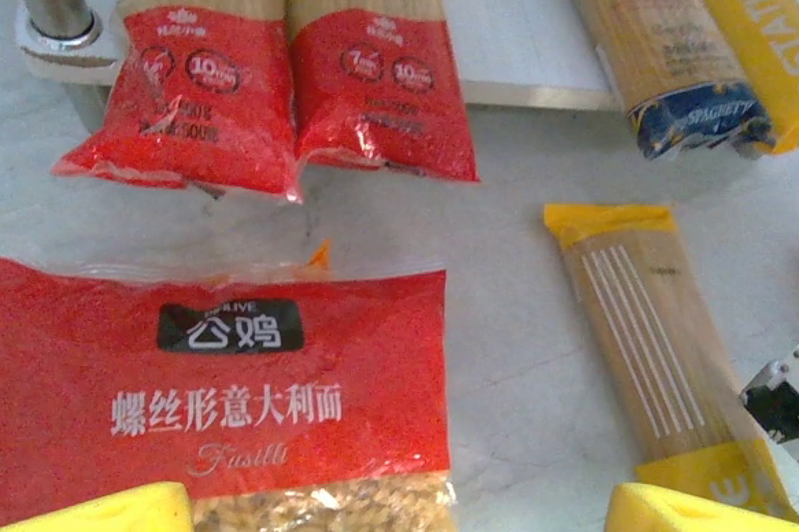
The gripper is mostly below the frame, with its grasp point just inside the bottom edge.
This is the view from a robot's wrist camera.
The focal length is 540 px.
[request] Estimate the left/right move needed to align the gripper with the yellow pack near (791, 62).
[reply] Right: 0.227 metres.
[request] how far left-right is the red bag near (200, 113) relative to the hand
[reply] Left: 0.073 metres.
[request] How far forward until the jaws are level with the red bag near (200, 113)?
[reply] Approximately 0.145 metres.
[request] Would the hand remain short of the yellow pack near (791, 62) following a 0.34 metres forward move along its axis?
[reply] No.
